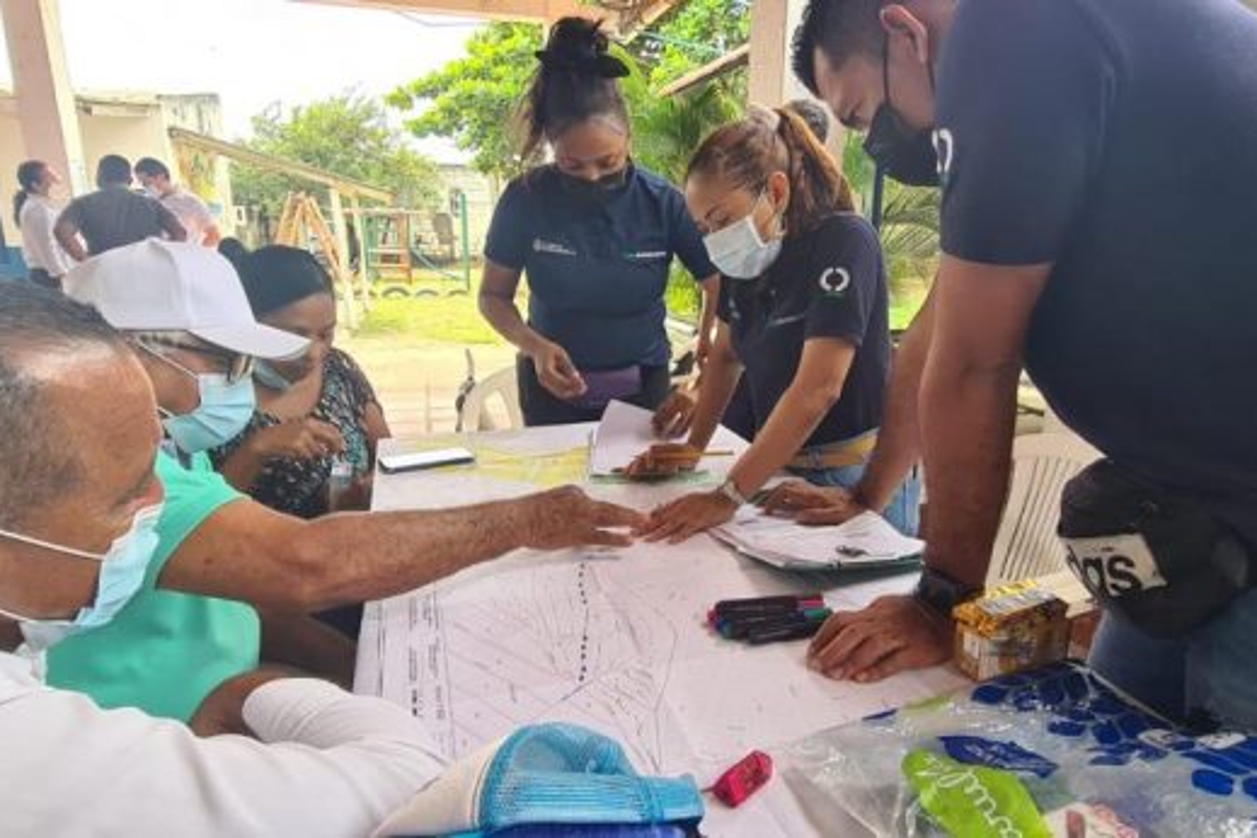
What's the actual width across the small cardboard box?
Somewhere near 0.10 m.
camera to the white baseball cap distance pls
1.23 m from the camera.
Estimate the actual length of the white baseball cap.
0.30 m end to end.
